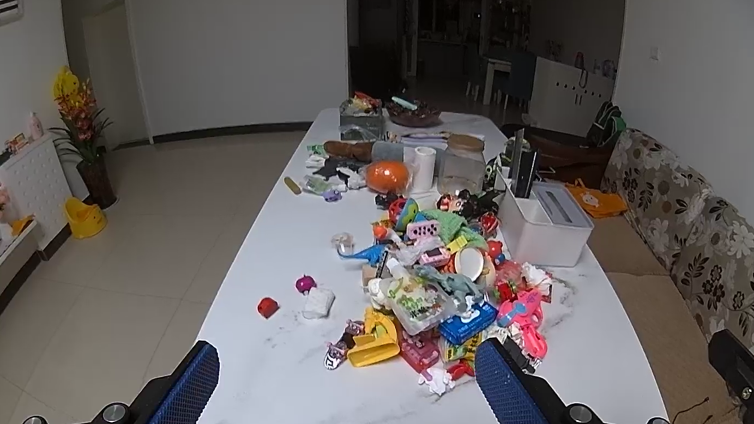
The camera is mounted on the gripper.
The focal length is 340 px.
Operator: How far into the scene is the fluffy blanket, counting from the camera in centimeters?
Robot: Fluffy blanket not found
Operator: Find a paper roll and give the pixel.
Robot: [424, 168]
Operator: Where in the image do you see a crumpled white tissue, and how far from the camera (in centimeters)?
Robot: [319, 305], 52.5 centimeters
